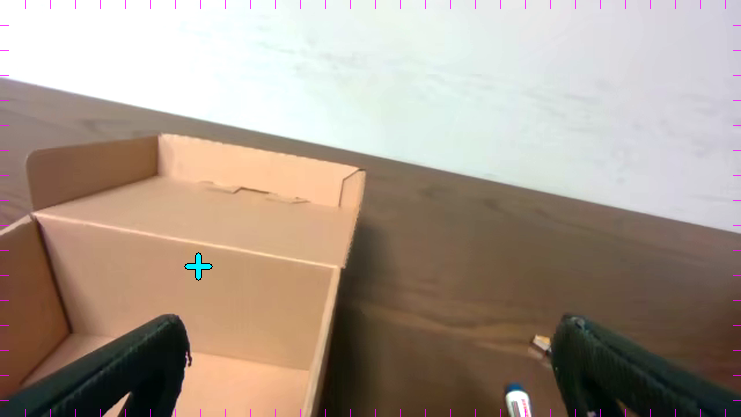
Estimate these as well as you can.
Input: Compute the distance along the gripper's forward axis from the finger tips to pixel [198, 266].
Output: About 0.124 m.
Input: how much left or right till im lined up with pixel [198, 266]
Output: Left 0.106 m.
